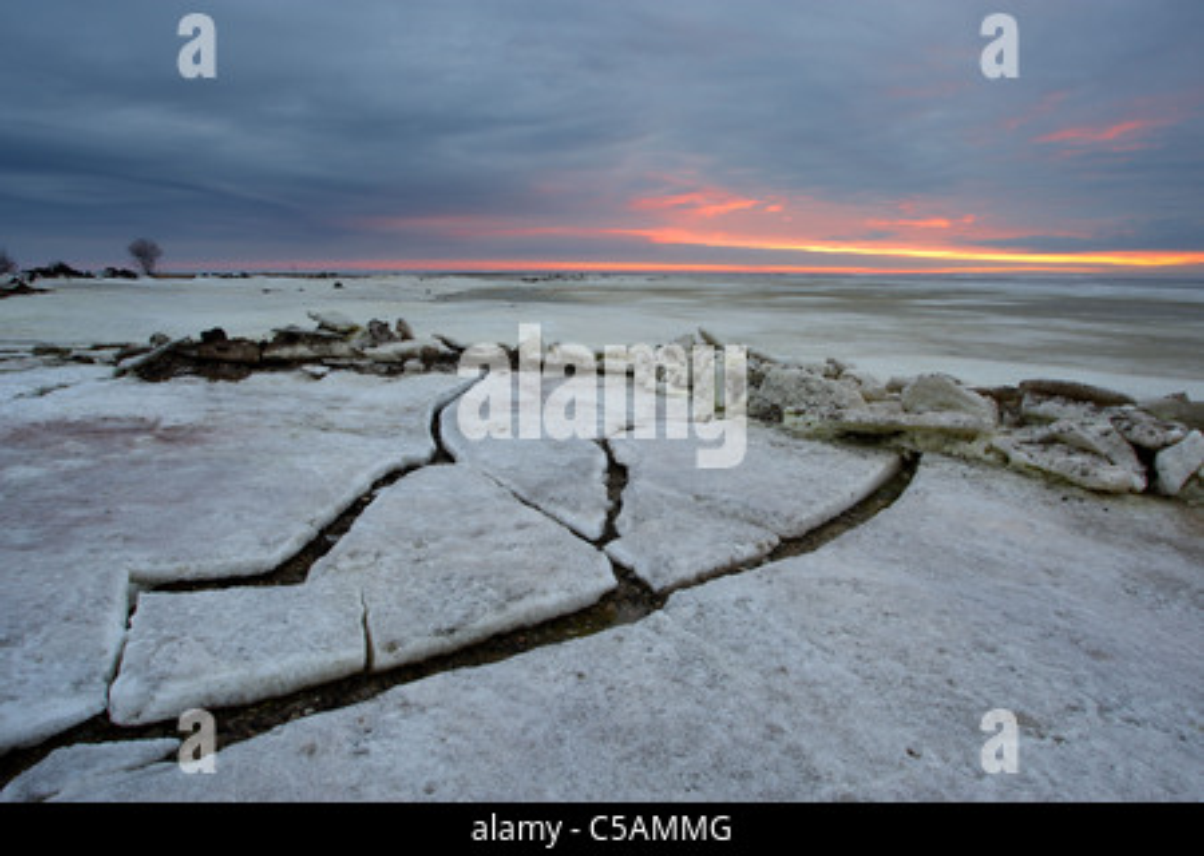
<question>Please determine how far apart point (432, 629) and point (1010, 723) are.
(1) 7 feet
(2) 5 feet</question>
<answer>1</answer>
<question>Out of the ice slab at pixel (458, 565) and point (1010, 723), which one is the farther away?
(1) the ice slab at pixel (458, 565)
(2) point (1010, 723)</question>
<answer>1</answer>
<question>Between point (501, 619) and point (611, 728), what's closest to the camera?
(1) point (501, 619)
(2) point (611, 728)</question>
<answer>2</answer>
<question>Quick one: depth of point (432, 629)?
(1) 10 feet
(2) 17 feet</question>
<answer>1</answer>
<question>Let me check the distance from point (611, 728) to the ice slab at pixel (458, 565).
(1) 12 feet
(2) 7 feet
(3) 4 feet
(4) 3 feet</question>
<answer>3</answer>
